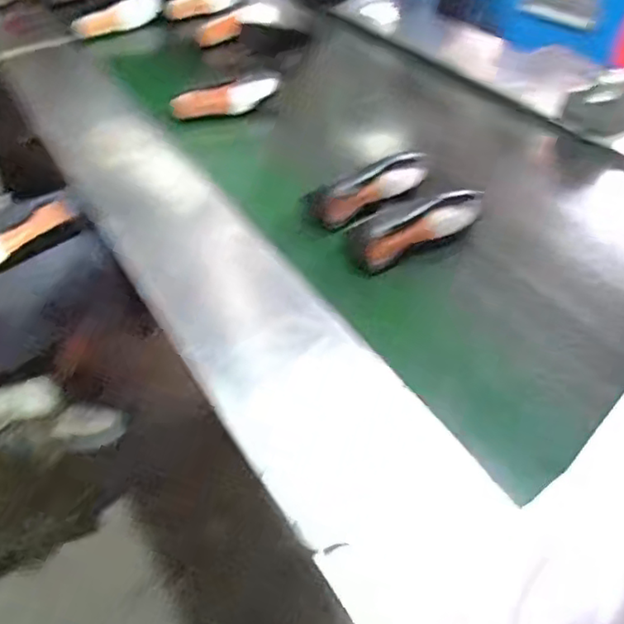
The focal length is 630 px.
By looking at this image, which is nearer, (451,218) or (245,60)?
(451,218)

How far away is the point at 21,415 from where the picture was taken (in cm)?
120.4

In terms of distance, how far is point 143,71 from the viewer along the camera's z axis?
184.8 cm

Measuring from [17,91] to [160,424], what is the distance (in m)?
1.069

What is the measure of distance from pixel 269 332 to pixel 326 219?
0.283 metres

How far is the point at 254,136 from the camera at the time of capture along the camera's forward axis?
5.147ft

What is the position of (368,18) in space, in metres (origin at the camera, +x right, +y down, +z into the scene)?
(0.211, -1.091, 2.215)

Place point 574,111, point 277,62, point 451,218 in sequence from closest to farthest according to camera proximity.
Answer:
point 451,218
point 574,111
point 277,62

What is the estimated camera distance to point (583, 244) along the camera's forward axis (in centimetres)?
114.0

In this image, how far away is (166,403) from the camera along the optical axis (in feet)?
5.136

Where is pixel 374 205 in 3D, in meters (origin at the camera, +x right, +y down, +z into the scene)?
(0.121, -0.206, 1.173)

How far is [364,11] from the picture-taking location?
220.3 centimetres

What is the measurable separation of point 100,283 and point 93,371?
235 millimetres

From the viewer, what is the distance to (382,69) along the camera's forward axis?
150.9 centimetres

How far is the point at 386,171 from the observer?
1.206 meters

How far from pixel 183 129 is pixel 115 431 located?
71.7cm

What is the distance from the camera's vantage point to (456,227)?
111.0 cm

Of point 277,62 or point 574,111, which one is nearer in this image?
point 574,111

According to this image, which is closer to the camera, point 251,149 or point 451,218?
point 451,218

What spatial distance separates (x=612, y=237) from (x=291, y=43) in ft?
3.504

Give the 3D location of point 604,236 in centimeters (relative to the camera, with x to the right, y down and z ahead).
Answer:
(55.1, -14.5, 114.8)

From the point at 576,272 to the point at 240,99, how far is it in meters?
0.905

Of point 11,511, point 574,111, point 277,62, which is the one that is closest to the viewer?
point 574,111
